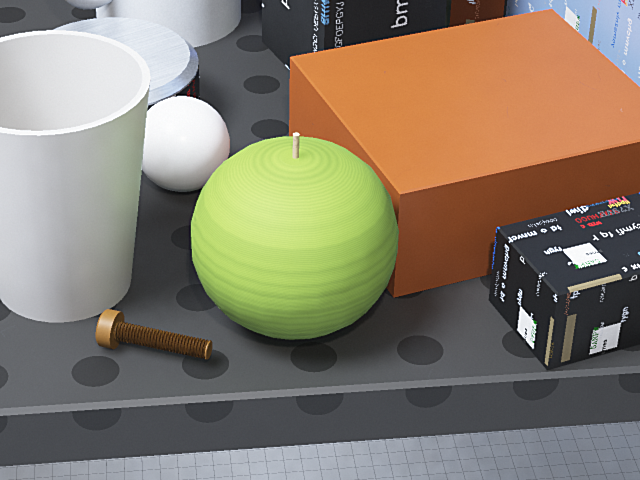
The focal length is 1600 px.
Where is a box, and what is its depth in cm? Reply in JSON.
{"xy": [474, 132], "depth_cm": 67.2}
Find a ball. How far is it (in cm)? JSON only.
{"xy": [183, 143], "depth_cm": 69.7}
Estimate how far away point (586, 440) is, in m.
1.911
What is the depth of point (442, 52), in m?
0.727
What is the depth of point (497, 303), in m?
0.657
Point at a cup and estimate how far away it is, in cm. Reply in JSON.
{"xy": [69, 171], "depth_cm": 59.6}
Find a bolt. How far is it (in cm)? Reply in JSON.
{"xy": [147, 337], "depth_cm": 62.6}
